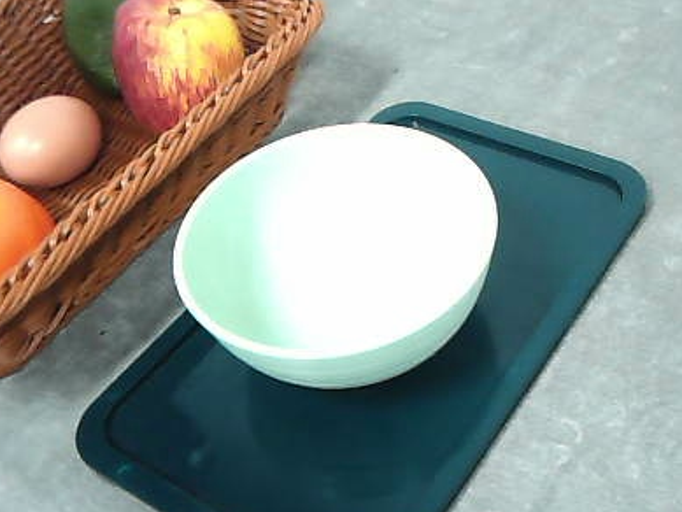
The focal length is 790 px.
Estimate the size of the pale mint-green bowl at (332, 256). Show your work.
Physical span: about 12.6 cm
Opposite edges: (174, 255), (491, 255)
Span in the image = 491 - 174 = 317 px
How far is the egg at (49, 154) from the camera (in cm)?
41.7
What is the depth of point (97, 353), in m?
0.387
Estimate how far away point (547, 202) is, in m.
0.404
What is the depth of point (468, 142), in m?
0.438
